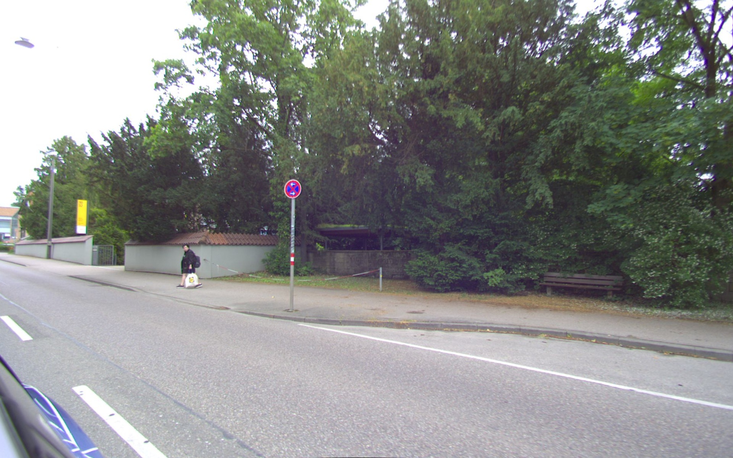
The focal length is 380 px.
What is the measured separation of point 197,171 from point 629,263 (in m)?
17.9

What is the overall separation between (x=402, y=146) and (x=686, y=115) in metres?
6.94

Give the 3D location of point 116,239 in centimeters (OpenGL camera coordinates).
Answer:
(-1986, -89, -3099)

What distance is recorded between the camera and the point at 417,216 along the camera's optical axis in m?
12.2

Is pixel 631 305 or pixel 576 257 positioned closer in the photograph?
pixel 631 305

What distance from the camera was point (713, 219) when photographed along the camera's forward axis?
920 centimetres

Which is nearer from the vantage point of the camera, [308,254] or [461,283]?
[461,283]

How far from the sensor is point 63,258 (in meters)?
32.2

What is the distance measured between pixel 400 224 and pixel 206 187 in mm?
10739

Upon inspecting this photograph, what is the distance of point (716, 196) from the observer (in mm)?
11172

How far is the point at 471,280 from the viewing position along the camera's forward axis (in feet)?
39.2

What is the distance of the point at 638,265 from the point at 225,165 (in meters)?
20.5

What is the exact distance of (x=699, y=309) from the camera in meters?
8.54

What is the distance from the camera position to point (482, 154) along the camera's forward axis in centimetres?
1322

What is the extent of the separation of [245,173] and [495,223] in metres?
14.5

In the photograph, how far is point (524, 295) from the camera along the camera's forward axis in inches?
438

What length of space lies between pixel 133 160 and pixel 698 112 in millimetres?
20825

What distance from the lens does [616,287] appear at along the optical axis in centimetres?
996

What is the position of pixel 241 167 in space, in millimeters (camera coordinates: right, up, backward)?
(-6308, 3106, -20098)

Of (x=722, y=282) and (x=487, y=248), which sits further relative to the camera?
(x=487, y=248)

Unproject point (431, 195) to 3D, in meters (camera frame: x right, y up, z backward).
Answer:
(2.32, 1.01, -12.44)

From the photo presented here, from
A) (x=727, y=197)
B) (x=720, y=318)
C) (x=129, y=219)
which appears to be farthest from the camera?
(x=129, y=219)

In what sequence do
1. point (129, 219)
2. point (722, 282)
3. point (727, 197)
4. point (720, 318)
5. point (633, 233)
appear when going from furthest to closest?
1. point (129, 219)
2. point (727, 197)
3. point (633, 233)
4. point (722, 282)
5. point (720, 318)
